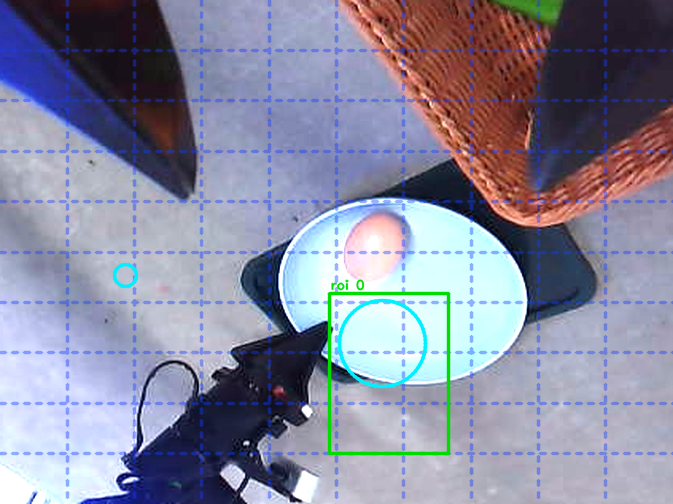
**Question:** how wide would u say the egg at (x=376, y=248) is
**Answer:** About 49 millimeters, judging by the image.

